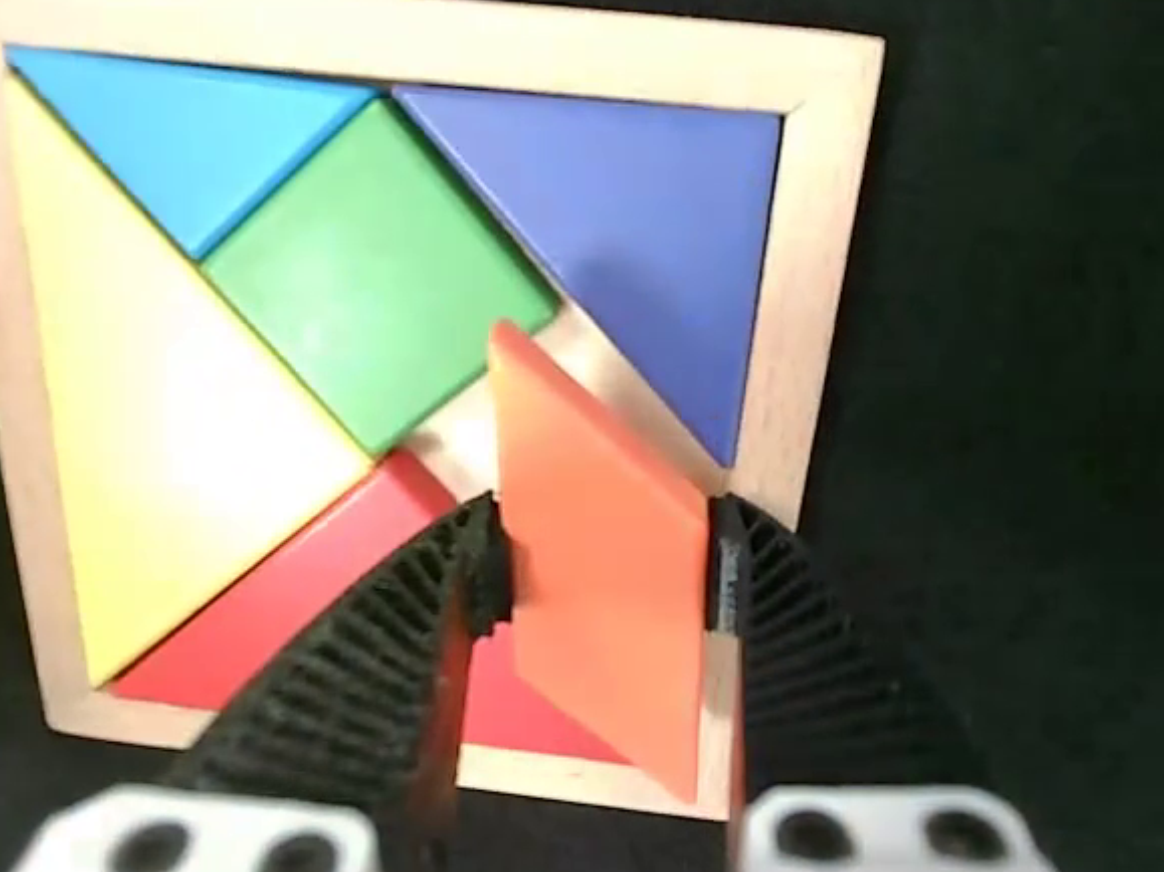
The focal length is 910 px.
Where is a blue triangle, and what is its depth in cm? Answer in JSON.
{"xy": [175, 127], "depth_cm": 12.3}
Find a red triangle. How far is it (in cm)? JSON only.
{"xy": [308, 583], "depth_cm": 14.6}
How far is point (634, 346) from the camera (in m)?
0.128
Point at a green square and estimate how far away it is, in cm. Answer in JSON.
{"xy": [376, 272], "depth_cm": 12.8}
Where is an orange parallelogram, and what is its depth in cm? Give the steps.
Location: (598, 619)
Endpoints: (514, 567), (706, 555)
Size in pixels = √((706 - 514)² + (567 - 555)²) = 192 px
Physical size ≈ 2.7 cm
Depth = focal length × physical size / size in pixels = 910 × 2.7 / 192 = 12.8 cm
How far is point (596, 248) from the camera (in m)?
0.123
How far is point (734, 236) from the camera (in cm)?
12.1
